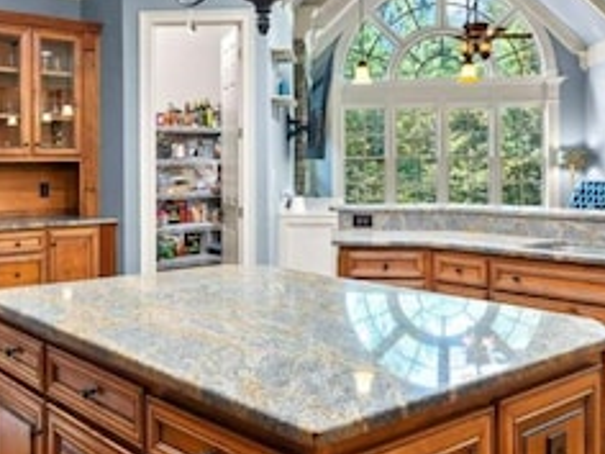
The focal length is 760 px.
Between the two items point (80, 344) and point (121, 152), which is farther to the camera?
point (121, 152)

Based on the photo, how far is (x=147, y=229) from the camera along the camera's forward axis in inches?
204

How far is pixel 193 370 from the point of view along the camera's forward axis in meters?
1.51

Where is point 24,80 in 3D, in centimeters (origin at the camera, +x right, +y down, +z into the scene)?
(-192, -101, 504)

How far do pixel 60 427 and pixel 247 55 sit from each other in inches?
142

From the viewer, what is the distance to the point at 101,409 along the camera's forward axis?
1740 millimetres

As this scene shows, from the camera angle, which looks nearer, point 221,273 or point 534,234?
point 221,273

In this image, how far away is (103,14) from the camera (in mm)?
5221

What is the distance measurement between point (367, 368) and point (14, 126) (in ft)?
14.0

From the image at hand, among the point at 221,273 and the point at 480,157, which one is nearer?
the point at 221,273

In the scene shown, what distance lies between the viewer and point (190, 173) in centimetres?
619

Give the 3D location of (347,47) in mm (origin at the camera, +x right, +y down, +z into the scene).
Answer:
(599, -2495, 10285)

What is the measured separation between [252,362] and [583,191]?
26.1 feet

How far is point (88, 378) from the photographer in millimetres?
1788

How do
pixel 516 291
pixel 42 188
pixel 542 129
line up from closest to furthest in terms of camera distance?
1. pixel 516 291
2. pixel 42 188
3. pixel 542 129

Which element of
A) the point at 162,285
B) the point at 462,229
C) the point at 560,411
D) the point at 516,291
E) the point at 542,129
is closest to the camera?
the point at 560,411

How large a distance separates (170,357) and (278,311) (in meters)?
0.53

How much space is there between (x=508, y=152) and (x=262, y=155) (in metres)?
6.15

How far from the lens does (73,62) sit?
17.2 feet

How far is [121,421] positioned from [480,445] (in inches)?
29.6

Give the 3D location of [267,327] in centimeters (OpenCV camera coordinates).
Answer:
(-9, 24, 191)

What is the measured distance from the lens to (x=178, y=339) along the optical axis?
1.75m

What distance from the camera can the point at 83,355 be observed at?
1799mm
